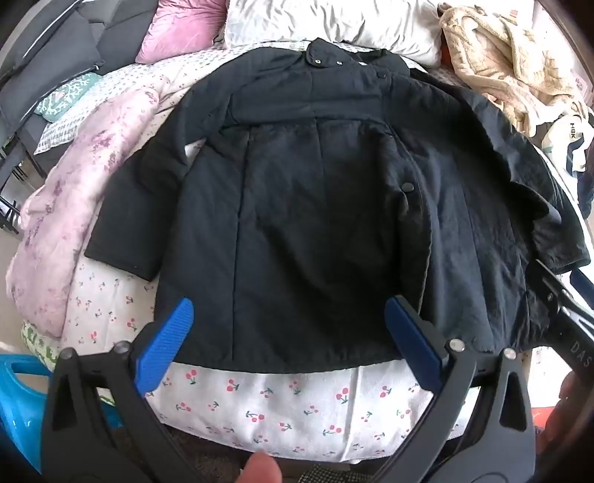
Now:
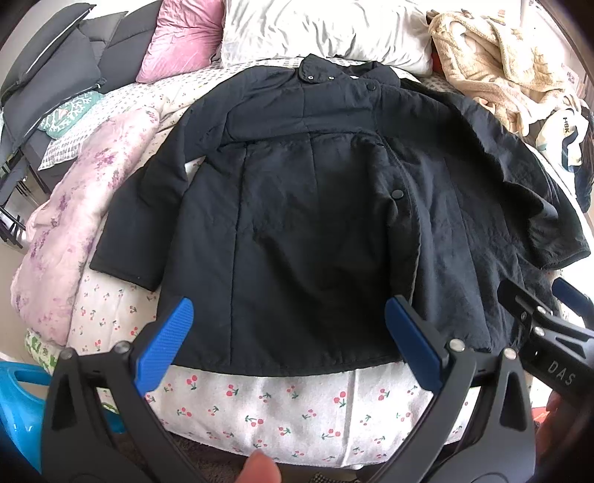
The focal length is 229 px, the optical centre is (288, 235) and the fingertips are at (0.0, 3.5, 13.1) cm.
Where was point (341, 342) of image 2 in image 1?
[347, 338]
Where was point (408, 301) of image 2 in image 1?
[418, 300]
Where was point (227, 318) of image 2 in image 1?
[229, 311]
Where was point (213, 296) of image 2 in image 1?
[215, 287]
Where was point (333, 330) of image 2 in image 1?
[339, 326]
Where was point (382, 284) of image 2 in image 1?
[392, 279]
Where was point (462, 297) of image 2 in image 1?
[469, 298]
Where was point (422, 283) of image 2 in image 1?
[432, 281]
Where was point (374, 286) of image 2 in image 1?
[384, 282]
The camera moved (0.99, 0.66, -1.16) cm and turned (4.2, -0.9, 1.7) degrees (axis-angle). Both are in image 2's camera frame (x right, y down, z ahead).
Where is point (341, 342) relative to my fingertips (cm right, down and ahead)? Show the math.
Same point in image 1: (347, 338)
Lens distortion: large, but it mostly cancels out here
With the camera's turn undone = (347, 338) rotated by (-4.2, 0.9, -1.7) degrees = (357, 357)
Shift in x = 357 - 341 = 16 px
Pixels from centre = 357 - 288 = 69 px
Depth = (focal length · move right - pixels from centre · move ahead) / shift = (229 · 0.99 - 69 · (-1.16)) / 16 = (226.71 - (-80.04)) / 16 = 306.75 / 16 = 19.2 cm
Right of the camera ≈ 5.0 cm
Down from the camera ≈ 10.0 cm
From the fingertips = (right, down, depth) - fingertips = (5.0, 10.0, 19.2) - (0.0, 3.5, 13.1) = (5.0, 6.5, 6.1) cm
Would the fingertips close on that exact spot? no
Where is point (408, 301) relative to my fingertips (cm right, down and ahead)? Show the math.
Same point in image 1: (418, 300)
Lens distortion: too large to triangulate
Depth ≈ 15.8 cm
Right of the camera ≈ 9.6 cm
Down from the camera ≈ 5.2 cm
From the fingertips = (right, down, depth) - fingertips = (9.6, 5.2, 15.8) - (0.0, 3.5, 13.1) = (9.6, 1.7, 2.7) cm
Would the fingertips close on that exact spot? no
